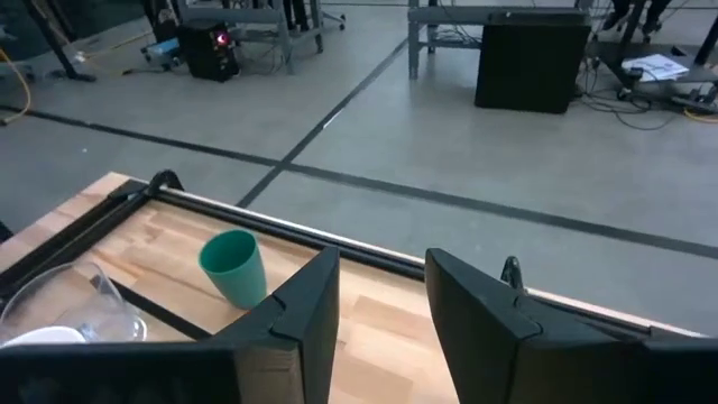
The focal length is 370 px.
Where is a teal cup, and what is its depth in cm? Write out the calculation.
Pixel: (230, 258)
Edges: (216, 285), (259, 252)
Size in the image = √((259 − 216)² + (285 − 252)²) = 54 px
Real size ≈ 7.1 cm
Depth = focal length × real size / size in the image = 370 × 7.1 / 54 = 48.6 cm
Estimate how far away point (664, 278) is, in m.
1.42
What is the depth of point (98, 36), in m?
4.98
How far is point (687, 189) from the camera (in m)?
1.77
